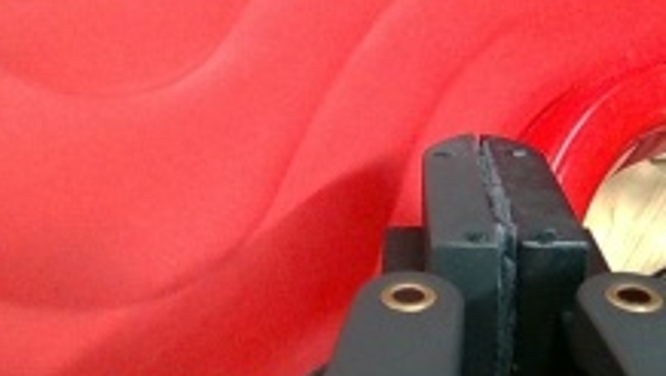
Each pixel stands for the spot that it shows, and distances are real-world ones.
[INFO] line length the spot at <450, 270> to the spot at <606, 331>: 2.1 centimetres.
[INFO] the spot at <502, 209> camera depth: 8.7 centimetres.
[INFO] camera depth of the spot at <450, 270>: 8.0 centimetres.
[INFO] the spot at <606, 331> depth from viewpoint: 6.5 centimetres.
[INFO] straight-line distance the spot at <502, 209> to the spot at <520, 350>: 1.8 centimetres.
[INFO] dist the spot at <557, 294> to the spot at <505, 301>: 0.7 centimetres.
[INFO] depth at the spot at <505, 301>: 8.2 centimetres.
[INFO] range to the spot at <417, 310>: 7.0 centimetres.
